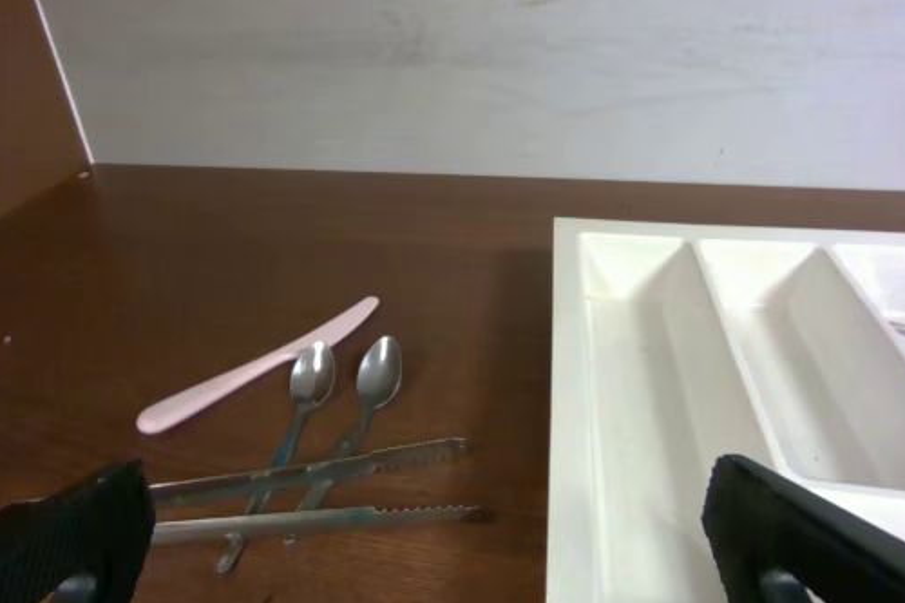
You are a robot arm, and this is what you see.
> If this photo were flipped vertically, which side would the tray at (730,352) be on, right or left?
Right.
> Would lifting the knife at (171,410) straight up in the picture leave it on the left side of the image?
Yes.
